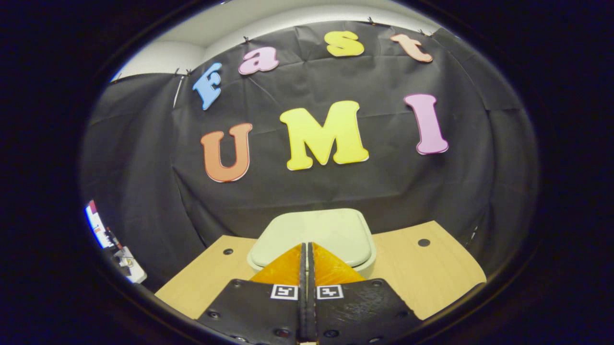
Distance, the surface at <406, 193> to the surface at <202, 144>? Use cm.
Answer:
106.2
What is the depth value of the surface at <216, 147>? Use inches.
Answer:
26.5
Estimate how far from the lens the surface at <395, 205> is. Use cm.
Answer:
60.1
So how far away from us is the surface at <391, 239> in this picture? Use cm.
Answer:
55.3
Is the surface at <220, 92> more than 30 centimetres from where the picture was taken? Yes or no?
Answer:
Yes.
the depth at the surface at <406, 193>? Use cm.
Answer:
57.7
